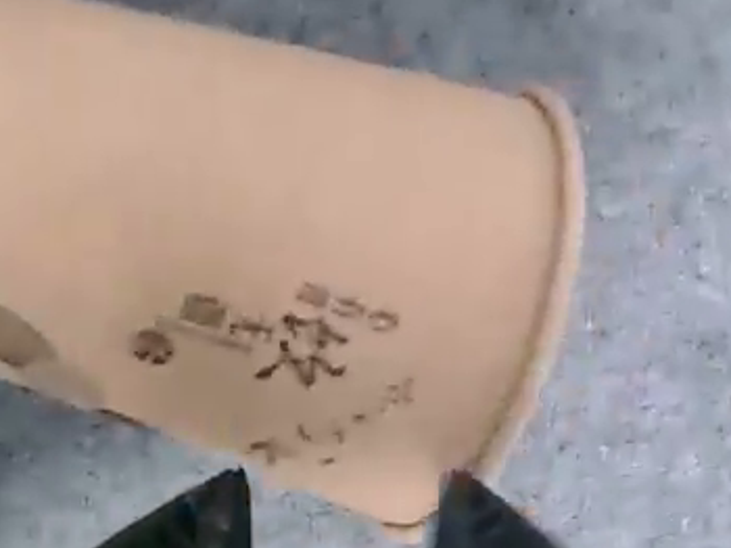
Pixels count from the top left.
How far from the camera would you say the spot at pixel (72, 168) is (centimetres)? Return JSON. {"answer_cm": 11.8}
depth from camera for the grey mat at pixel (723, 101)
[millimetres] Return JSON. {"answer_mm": 206}
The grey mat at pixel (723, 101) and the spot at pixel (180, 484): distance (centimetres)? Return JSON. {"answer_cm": 13.7}
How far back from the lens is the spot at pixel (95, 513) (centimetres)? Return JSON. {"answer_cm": 18.4}
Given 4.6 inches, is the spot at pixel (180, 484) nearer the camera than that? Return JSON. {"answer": false}
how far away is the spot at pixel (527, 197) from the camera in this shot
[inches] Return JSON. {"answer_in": 4.9}
